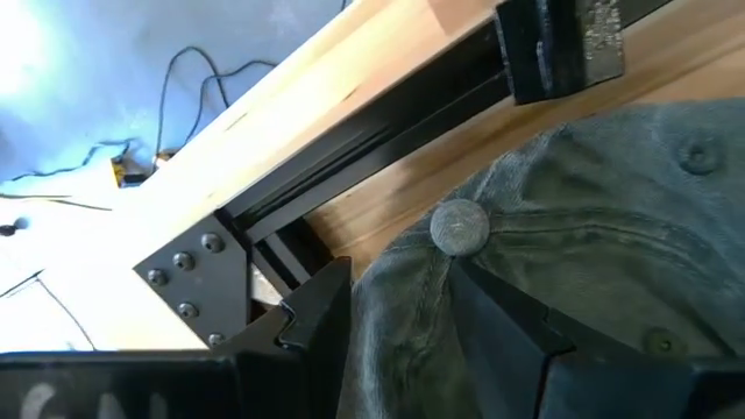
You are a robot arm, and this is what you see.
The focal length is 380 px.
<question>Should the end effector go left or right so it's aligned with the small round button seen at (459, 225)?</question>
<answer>Right</answer>
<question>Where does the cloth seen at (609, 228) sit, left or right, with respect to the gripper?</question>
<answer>Right</answer>
